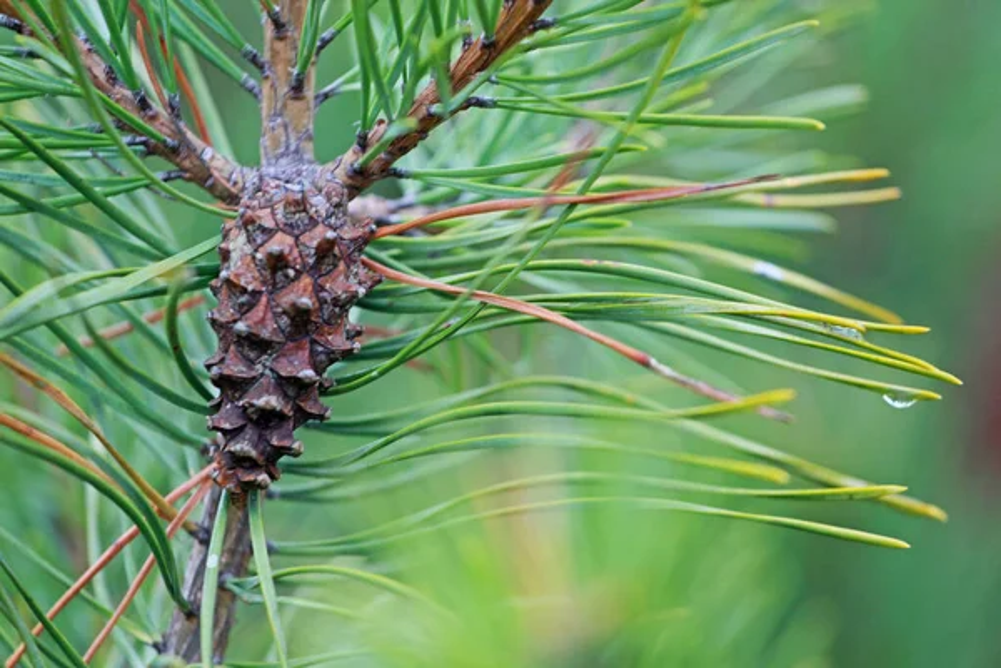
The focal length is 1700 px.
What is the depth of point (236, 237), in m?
0.228
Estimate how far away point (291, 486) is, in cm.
27.2
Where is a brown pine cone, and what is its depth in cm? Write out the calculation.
Pixel: (282, 318)
Edges: (242, 488), (312, 167)
Apparent span = sqrt((312 - 242)**2 + (488 - 167)**2) = 329 px
Real span ~ 4.4 cm
Distance from the camera = focal length * real span / apparent span = 1700 * 4.4 / 329 = 22.7 cm
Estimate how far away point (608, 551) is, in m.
0.225
